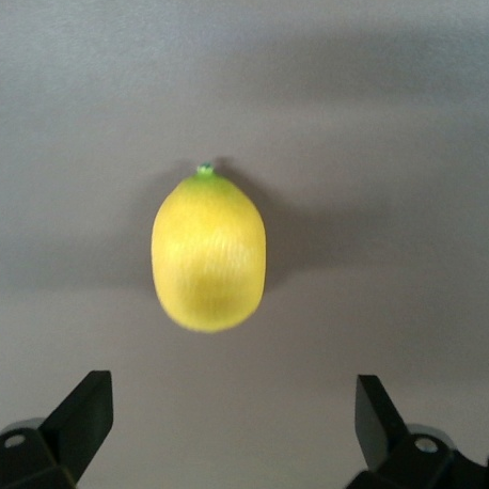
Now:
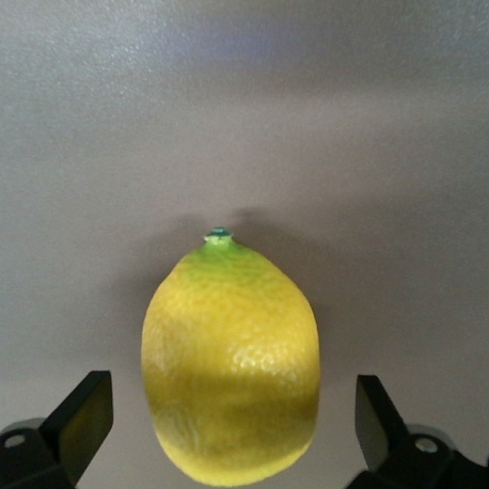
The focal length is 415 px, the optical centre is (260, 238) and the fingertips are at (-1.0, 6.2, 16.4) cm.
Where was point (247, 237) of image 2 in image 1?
[224, 175]
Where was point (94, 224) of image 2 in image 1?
[115, 162]
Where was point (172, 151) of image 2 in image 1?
[177, 115]
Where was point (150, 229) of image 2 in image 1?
[154, 167]
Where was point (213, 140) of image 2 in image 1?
[208, 109]
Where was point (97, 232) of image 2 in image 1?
[113, 168]
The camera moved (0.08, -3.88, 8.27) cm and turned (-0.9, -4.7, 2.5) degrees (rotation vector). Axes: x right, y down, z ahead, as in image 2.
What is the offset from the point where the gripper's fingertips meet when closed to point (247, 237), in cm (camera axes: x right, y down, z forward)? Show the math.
In image 1: (224, 175)
Lens distortion: small
Without the rotation = (224, 175) rotated by (0.9, 4.7, -2.5) degrees = (255, 169)
Disparity in y = 169 - 237 = -68 px
Pixels from centre = 169 - 238 = -69 px
Depth = (focal length × move down - pixels from centre × move ahead) / disparity = (415 × (-3.88) - (-69) × 8.27) / (-68) = (-1610.2 - (-570.63)) / (-68) = -1039.57 / (-68) = 15.3 cm
Right of the camera = (x - centre x) × depth / focal length = (247 - 260) × 15.3 / 415 = -0.5 cm
Down from the camera = (y - centre y) × depth / focal length = (237 - 238) × 15.3 / 415 = 0.0 cm
Offset = (right, down, depth) - fingertips = (-0.5, 0.0, 15.3) - (-1.0, 6.2, 16.4) = (0.5, -6.2, -1.1) cm
Between the fingers? no
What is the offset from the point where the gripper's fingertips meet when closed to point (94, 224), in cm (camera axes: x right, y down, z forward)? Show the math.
In image 1: (115, 162)
Lens distortion: small
Without the rotation = (115, 162) rotated by (0.9, 4.7, -2.5) degrees = (149, 163)
Disparity in y = 163 - 224 = -61 px
Pixels from centre = 163 - 238 = -75 px
Depth = (focal length × move down - pixels from centre × move ahead) / disparity = (415 × (-3.88) - (-75) × 8.27) / (-61) = (-1610.2 - (-620.25)) / (-61) = -989.95 / (-61) = 16.2 cm
Right of the camera = (x - centre x) × depth / focal length = (94 - 260) × 16.2 / 415 = -6.5 cm
Down from the camera = (y - centre y) × depth / focal length = (224 - 238) × 16.2 / 415 = -0.5 cm
Offset = (right, down, depth) - fingertips = (-6.5, -0.5, 16.2) - (-1.0, 6.2, 16.4) = (-5.5, -6.7, -0.2) cm
Between the fingers? no
